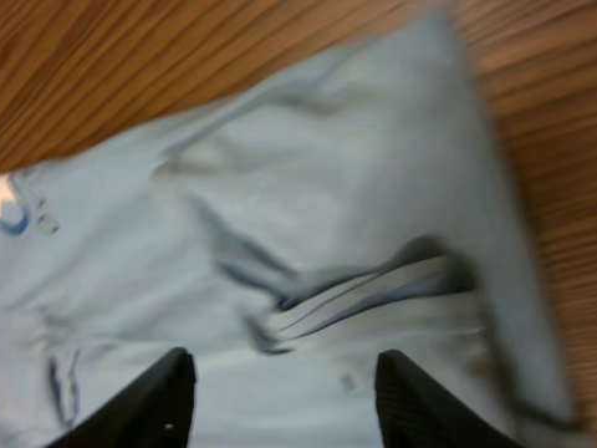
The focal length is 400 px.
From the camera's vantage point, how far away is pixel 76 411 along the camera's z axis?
1.101ft

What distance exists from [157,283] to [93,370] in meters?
0.116

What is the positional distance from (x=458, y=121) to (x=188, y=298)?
7.11 inches

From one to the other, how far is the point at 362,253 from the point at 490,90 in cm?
9.0

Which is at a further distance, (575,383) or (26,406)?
(26,406)

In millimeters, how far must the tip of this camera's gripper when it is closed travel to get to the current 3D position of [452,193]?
120

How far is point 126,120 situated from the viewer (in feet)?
0.741

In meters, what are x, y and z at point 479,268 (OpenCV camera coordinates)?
(0.081, 0.020, 0.184)

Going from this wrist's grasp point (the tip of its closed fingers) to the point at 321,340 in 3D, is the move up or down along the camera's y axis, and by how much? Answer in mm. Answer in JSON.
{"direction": "down", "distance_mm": 30}

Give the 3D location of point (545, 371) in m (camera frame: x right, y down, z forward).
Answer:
(0.114, 0.068, 0.189)

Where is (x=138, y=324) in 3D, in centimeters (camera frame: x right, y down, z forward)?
(-11.0, 6.9, 27.3)

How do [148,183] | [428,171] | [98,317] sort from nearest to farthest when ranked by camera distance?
[428,171] → [148,183] → [98,317]

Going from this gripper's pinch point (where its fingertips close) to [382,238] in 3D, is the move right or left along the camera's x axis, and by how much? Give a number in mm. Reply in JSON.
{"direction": "right", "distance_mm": 44}

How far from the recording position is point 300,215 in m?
0.206

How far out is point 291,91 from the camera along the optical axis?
0.618 feet

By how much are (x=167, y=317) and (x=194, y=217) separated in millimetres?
78

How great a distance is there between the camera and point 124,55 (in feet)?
0.697

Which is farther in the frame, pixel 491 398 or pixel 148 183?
pixel 148 183

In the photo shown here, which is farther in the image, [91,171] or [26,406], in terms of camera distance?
[26,406]

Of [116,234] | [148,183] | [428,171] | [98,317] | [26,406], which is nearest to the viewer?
[428,171]

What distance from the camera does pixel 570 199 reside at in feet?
0.538

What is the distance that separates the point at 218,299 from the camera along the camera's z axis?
0.242 m

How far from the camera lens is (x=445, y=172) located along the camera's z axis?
17.7cm

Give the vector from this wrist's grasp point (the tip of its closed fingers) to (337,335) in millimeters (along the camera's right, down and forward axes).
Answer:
(25, 26, 126)

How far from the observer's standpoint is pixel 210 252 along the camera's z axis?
0.233m

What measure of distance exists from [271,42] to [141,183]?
4.39 inches

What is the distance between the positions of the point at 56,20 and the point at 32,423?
14.02 inches
